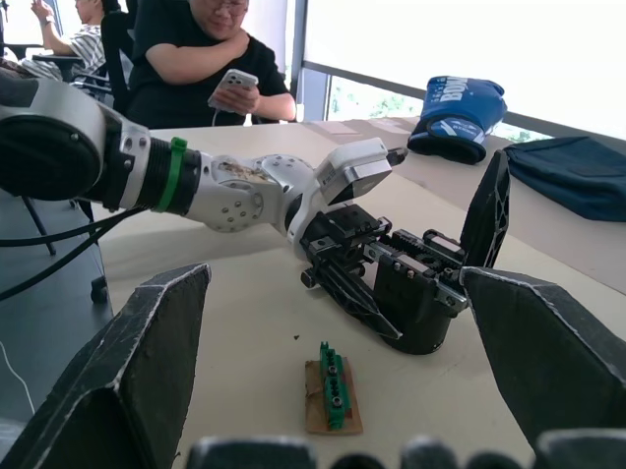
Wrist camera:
**Question:** 1900 millimetres — is the person at (205, 59) closer than that to the camera? Write 1 for yes and 0 for no.
**Answer:** 1

**Question:** Camera-to-surface at (313, 201) range in mm? Number only.
**Answer:** 277

**Question:** Quick check: how far is the person at (205, 59) from the surface at (362, 81) in mm? Number only.
**Answer:** 540

